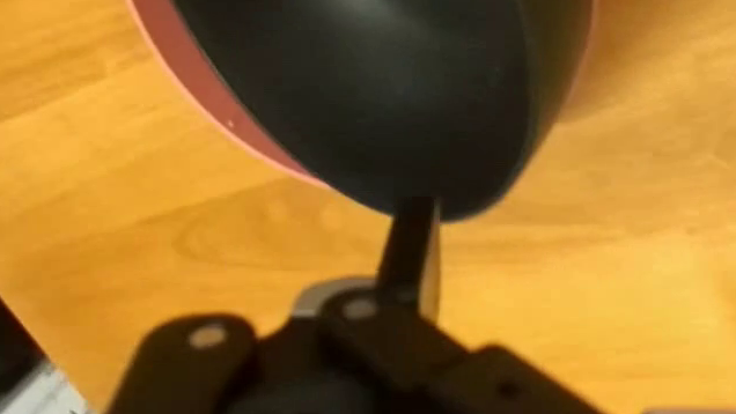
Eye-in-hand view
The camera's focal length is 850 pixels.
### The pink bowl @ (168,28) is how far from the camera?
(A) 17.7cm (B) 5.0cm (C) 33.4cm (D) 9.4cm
(C) 33.4cm

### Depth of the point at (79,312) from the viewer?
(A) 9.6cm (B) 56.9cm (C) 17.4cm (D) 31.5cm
(B) 56.9cm

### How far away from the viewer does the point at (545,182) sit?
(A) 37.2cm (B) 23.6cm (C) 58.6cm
(A) 37.2cm

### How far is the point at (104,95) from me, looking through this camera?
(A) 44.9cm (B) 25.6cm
(A) 44.9cm

